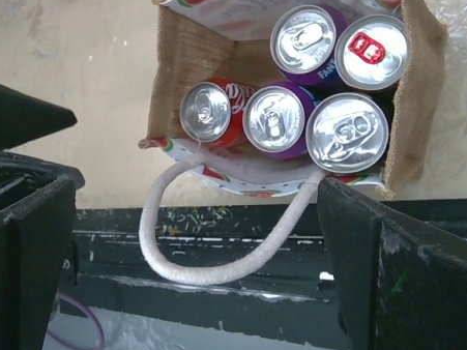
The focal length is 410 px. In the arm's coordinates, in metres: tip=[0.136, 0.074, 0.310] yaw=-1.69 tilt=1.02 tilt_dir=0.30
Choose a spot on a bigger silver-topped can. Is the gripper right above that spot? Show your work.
Bigger silver-topped can: at (347, 132)
Spot straight below the gripper: (323, 167)
Offset right in the picture ≈ 0.016 m
Offset up in the picture ≈ 0.024 m
Picture right, in the arm's axes = (cos(yaw), sin(yaw)) = (cos(-1.69), sin(-1.69)) = (-0.119, -0.993)
Picture up, in the arm's axes = (-sin(yaw), cos(yaw)) = (0.993, -0.119)
Move = offset right · picture right + offset up · picture up = 0.016 · (-0.119, -0.993) + 0.024 · (0.993, -0.119) = (0.022, -0.019) m
New position = tip + move = (0.136, 0.074) + (0.022, -0.019) = (0.158, 0.055) m
Length of the move = √(0.022² + (-0.019)²) = 0.029 m
Lined up (within 0.02 m)? 0.029 ≥ 0.02, so no
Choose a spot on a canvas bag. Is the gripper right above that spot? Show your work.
Canvas bag: at (173, 66)
Spot straight below the gripper: (323, 167)
Offset right in the picture ≈ -0.143 m
Offset up in the picture ≈ 0.088 m
Picture right, in the arm's axes = (cos(yaw), sin(yaw)) = (cos(-1.69), sin(-1.69)) = (-0.119, -0.993)
Picture up, in the arm's axes = (-sin(yaw), cos(yaw)) = (0.993, -0.119)
Move = offset right · picture right + offset up · picture up = -0.143 · (-0.119, -0.993) + 0.088 · (0.993, -0.119) = (0.104, 0.132) m
New position = tip + move = (0.136, 0.074) + (0.104, 0.132) = (0.240, 0.206) m
Length of the move = √(0.104² + 0.132²) = 0.168 m
Lined up (within 0.02 m)? 0.168 ≥ 0.02, so no
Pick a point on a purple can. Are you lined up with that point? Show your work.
Purple can: at (274, 119)
Spot straight below the gripper: (323, 167)
Offset right in the picture ≈ -0.049 m
Offset up in the picture ≈ 0.036 m
Picture right, in the arm's axes = (cos(yaw), sin(yaw)) = (cos(-1.69), sin(-1.69)) = (-0.119, -0.993)
Picture up, in the arm's axes = (-sin(yaw), cos(yaw)) = (0.993, -0.119)
Move = offset right · picture right + offset up · picture up = -0.049 · (-0.119, -0.993) + 0.036 · (0.993, -0.119) = (0.042, 0.044) m
New position = tip + move = (0.136, 0.074) + (0.042, 0.044) = (0.178, 0.118) m
Length of the move = √(0.042² + 0.044²) = 0.061 m
Lined up (within 0.02 m)? 0.061 ≥ 0.02, so no
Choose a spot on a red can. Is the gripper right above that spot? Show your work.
Red can: at (205, 110)
Spot straight below the gripper: (323, 167)
Offset right in the picture ≈ -0.113 m
Offset up in the picture ≈ 0.047 m
Picture right, in the arm's axes = (cos(yaw), sin(yaw)) = (cos(-1.69), sin(-1.69)) = (-0.119, -0.993)
Picture up, in the arm's axes = (-sin(yaw), cos(yaw)) = (0.993, -0.119)
Move = offset right · picture right + offset up · picture up = -0.113 · (-0.119, -0.993) + 0.047 · (0.993, -0.119) = (0.060, 0.107) m
New position = tip + move = (0.136, 0.074) + (0.060, 0.107) = (0.196, 0.181) m
Length of the move = √(0.060² + 0.107²) = 0.123 m
Lined up (within 0.02 m)? 0.123 ≥ 0.02, so no
